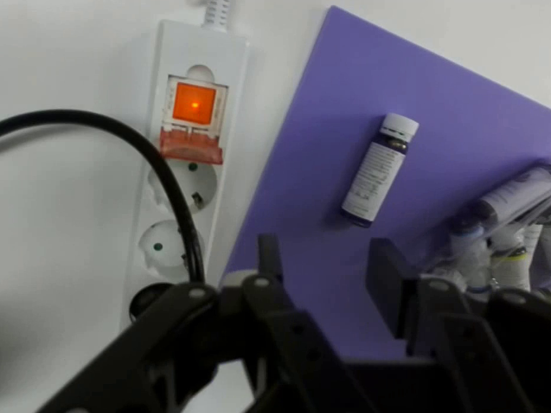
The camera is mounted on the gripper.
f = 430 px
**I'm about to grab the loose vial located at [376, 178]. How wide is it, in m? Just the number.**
0.025

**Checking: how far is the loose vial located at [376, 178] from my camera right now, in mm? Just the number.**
292

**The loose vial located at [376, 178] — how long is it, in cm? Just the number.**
7.6

